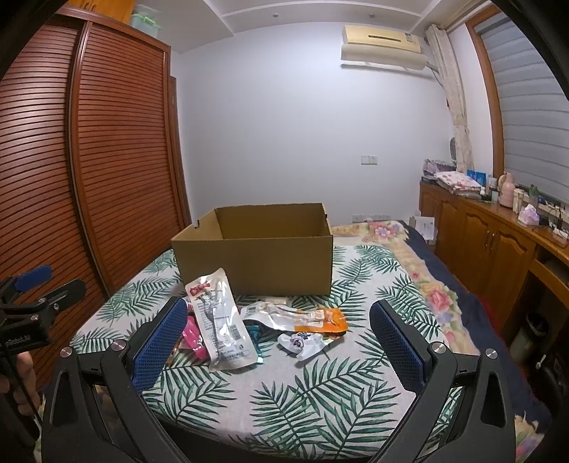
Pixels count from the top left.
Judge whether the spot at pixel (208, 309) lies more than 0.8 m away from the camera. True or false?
false
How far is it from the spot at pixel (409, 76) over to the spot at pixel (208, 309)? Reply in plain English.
The real-world distance between the spot at pixel (409, 76) and the spot at pixel (208, 309) is approximately 2.629 m.
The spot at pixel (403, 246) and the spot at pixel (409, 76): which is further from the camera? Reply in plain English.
Of the spot at pixel (403, 246) and the spot at pixel (409, 76), the more remote from the camera is the spot at pixel (409, 76).
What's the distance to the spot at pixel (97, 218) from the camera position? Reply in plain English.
The distance between the lens and the spot at pixel (97, 218) is 0.680 m.
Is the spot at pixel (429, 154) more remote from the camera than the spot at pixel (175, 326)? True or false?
true
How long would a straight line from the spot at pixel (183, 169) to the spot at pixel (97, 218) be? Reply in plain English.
Measured point to point, the spot at pixel (183, 169) and the spot at pixel (97, 218) are 1.744 m apart.
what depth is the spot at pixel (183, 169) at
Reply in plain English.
Seen from the camera, the spot at pixel (183, 169) lies at a depth of 2.248 m.
